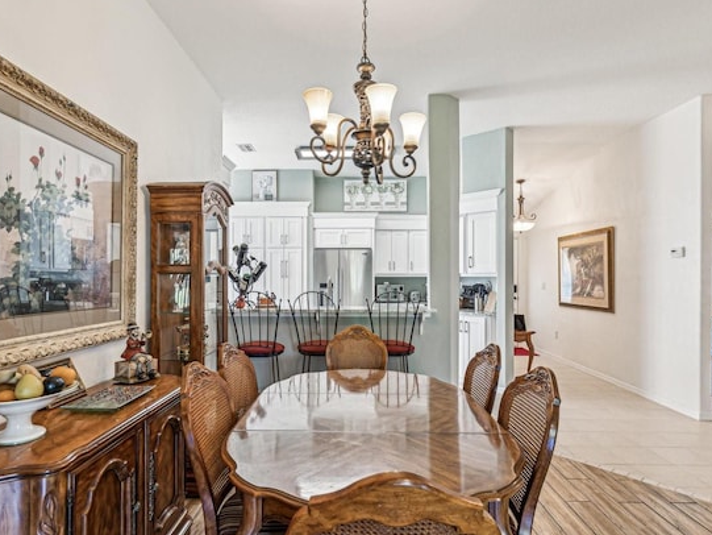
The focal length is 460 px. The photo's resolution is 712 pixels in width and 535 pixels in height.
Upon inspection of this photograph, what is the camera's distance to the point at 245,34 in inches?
127

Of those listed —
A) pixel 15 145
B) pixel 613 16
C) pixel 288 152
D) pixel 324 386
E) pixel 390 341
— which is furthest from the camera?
pixel 288 152

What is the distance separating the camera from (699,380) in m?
4.49

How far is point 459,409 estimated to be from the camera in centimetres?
209

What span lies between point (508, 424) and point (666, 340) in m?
3.96

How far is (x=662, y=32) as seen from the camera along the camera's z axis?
3283mm

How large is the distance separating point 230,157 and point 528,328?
252 inches

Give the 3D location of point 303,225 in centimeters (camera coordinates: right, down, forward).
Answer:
(-83, -65, 726)

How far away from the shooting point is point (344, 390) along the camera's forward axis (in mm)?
2401

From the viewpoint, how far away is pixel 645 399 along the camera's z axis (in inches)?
205

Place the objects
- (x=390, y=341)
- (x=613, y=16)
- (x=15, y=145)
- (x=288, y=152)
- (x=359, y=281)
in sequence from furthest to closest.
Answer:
(x=359, y=281)
(x=288, y=152)
(x=390, y=341)
(x=613, y=16)
(x=15, y=145)

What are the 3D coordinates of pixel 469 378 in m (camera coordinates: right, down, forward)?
(0.62, 0.61, 2.59)

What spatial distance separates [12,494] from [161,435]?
30.7 inches

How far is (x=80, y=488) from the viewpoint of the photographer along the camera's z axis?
1.36m

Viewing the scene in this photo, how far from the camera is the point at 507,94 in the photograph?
434 cm

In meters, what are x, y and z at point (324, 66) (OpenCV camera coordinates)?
(-0.26, -1.63, 3.74)

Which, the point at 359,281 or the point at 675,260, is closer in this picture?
the point at 675,260

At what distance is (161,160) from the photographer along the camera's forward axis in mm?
3032

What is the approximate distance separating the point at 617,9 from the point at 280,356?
3.71 meters

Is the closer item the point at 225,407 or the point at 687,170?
the point at 225,407

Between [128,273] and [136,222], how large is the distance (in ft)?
1.00

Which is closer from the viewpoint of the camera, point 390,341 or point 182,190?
point 182,190

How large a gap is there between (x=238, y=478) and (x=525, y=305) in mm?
8852
